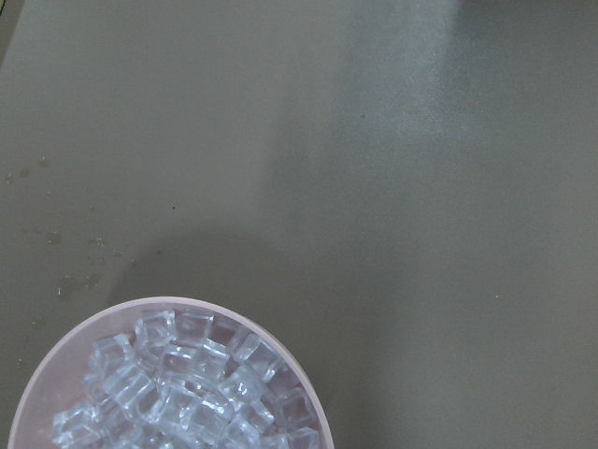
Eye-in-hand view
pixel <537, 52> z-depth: 335 millimeters.
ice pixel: <178, 393>
